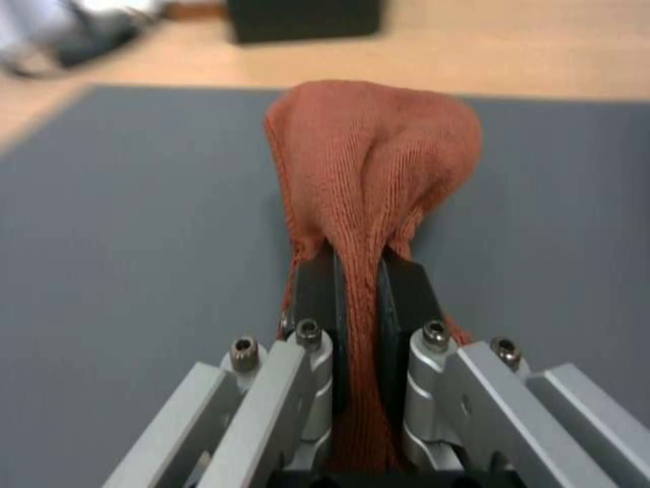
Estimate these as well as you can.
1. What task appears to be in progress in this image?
Grasping a piece of fabric
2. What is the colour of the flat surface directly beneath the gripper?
Dark grey
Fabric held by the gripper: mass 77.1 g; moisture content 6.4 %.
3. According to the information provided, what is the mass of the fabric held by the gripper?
The mass of the fabric is 77.1 g.
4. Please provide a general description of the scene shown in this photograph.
A two-fingered gripper with metal linkages and dark fingertips is holding a piece of reddish-brown ribbed fabric. Beneath it is a dark grey surface, with a light wood-toned surface beyond it. Some blurred dark objects are visible in the background.
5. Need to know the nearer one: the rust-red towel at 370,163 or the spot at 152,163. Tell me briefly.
That's the rust-red towel at 370,163.
